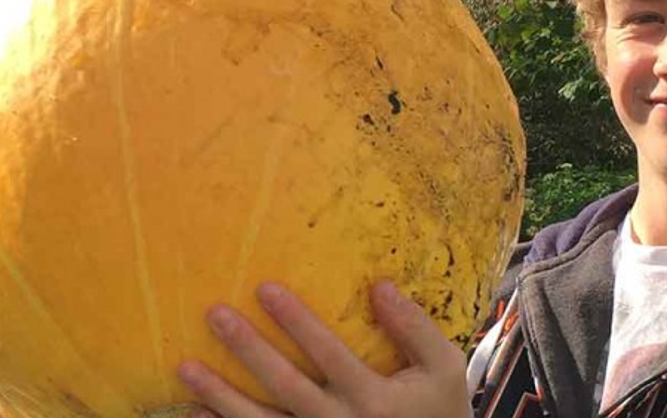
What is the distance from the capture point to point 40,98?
131 cm

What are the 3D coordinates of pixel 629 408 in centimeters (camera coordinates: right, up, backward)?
(51, -35, -210)

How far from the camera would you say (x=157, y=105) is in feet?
4.18

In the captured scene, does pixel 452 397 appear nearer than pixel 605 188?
Yes

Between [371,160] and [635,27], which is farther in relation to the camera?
[635,27]

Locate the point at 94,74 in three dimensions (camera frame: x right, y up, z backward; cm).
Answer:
(-27, 15, -129)

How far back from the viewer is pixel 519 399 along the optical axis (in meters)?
2.29

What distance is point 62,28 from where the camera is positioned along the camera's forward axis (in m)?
1.33

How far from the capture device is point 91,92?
129 cm

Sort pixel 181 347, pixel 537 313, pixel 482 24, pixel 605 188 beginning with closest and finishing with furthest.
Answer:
pixel 181 347
pixel 537 313
pixel 605 188
pixel 482 24

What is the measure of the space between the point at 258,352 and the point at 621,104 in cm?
134

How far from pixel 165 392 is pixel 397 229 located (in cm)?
32

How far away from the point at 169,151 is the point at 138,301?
0.17 meters

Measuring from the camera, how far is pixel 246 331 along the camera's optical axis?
126 cm

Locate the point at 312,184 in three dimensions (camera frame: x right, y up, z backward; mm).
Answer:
(-24, 27, -1273)

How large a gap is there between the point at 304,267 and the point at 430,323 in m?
0.17

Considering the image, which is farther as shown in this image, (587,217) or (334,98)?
(587,217)

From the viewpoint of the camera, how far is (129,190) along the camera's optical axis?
127 centimetres

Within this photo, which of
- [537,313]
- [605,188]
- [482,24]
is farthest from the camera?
[482,24]

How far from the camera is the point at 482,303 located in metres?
1.49

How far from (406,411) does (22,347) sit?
45cm

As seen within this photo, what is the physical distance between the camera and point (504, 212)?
1.47m

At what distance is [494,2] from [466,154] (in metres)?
10.7
